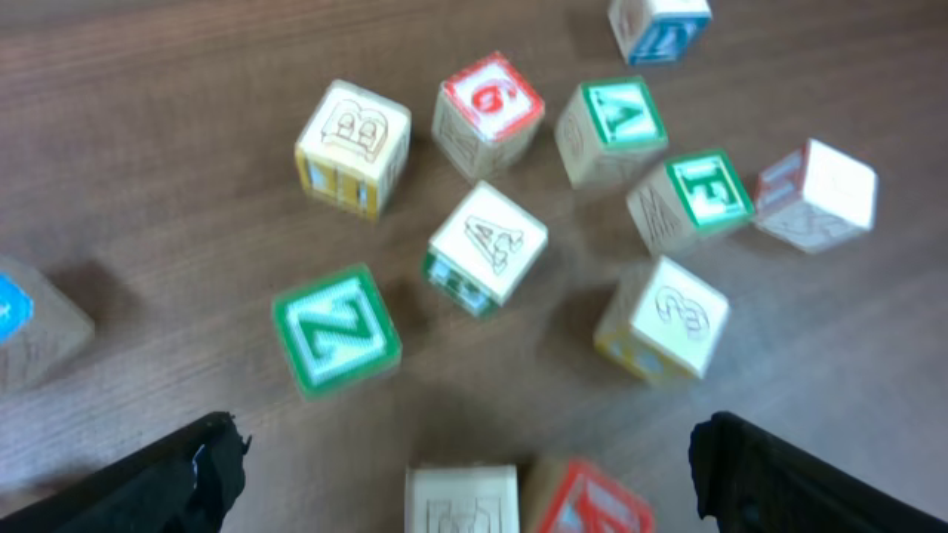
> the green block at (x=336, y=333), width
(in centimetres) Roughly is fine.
3 cm.
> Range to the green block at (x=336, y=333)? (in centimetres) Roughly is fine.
14 cm.
